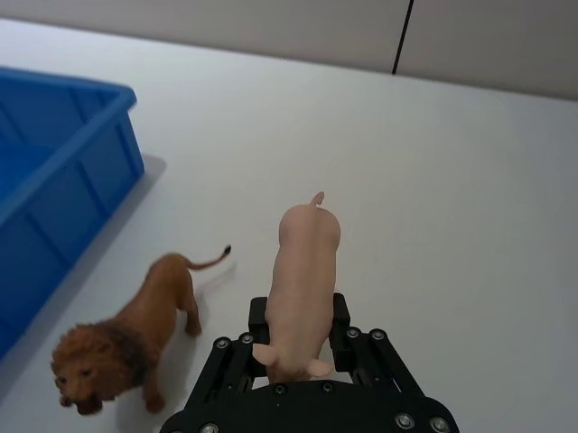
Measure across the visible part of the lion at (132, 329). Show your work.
Actual size ≈ 7.9 cm
Opposite edges: (90, 415), (171, 252)
Size in the image = √((171 − 90)² + (415 − 252)²) = 182 px
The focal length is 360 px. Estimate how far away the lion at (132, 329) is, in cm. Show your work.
Distance = focal length × actual size / size in the image = 360 × 7.9 / 182 = 15.6 cm
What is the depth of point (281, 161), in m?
0.319
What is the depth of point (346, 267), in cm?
24.3
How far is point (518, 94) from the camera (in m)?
0.429
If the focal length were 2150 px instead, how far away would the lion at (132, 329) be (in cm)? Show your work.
Distance = focal length × actual size / size in the image = 2150 × 7.9 / 182 = 93.3 cm
